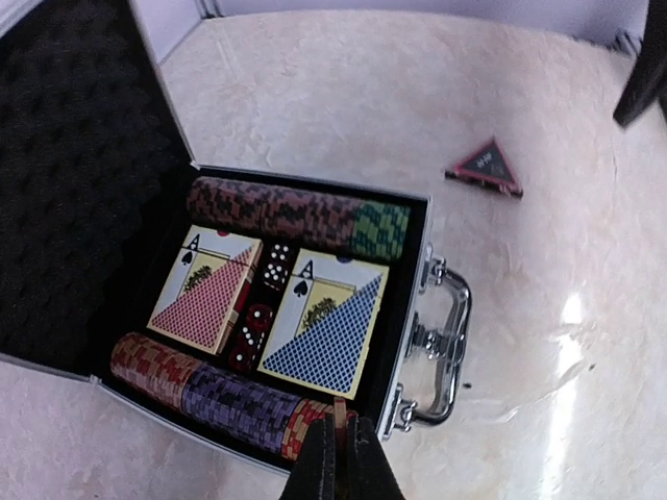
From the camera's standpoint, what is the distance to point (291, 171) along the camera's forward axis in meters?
0.329

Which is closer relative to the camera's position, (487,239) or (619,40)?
(487,239)

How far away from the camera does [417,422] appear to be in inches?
7.72

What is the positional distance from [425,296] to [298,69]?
1.030 ft

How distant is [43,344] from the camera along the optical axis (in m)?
0.180

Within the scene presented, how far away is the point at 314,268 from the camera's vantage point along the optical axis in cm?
25.0

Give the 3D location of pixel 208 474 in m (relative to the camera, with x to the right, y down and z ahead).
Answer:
(-0.088, 0.157, 0.215)

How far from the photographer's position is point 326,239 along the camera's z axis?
252 mm

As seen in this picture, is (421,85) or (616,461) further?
(421,85)

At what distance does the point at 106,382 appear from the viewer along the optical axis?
0.729 feet

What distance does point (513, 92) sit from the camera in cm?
34.4

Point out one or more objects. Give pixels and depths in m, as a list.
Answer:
- red-backed deck [206,289]: 0.254 m
- blue-backed deck [326,323]: 0.231 m

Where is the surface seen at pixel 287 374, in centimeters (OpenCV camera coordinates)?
(-3.0, 7.7, 21.9)

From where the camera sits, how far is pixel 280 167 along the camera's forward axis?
333 millimetres

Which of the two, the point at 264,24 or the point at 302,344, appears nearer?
the point at 302,344

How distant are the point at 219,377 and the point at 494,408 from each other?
0.177 m

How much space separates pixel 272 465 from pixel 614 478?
233mm

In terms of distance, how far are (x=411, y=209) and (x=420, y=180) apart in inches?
2.47
